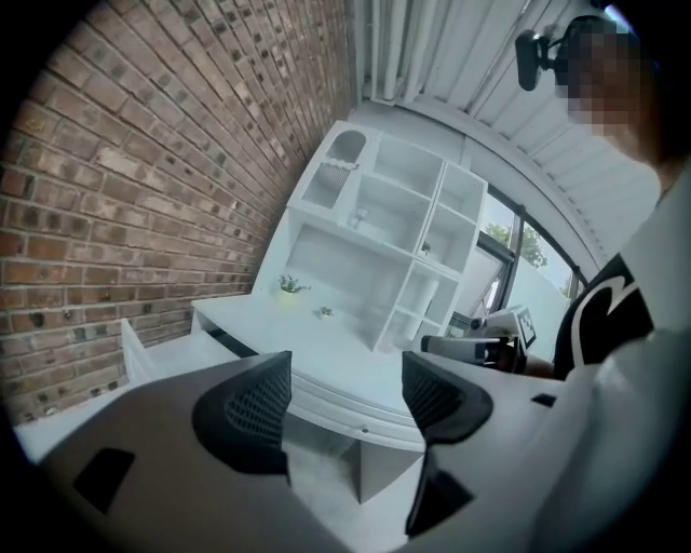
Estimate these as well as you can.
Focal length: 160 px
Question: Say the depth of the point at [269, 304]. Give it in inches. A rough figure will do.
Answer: about 31 inches

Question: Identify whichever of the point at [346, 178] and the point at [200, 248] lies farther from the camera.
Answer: the point at [346, 178]

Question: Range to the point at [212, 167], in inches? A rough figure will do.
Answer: about 16 inches

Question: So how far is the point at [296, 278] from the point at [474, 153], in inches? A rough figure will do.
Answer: about 78 inches

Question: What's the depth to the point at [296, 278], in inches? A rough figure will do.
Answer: about 42 inches

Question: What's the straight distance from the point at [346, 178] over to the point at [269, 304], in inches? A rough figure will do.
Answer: about 30 inches

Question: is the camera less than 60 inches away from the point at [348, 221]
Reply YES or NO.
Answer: YES

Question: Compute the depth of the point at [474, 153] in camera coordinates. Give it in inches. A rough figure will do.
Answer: about 44 inches

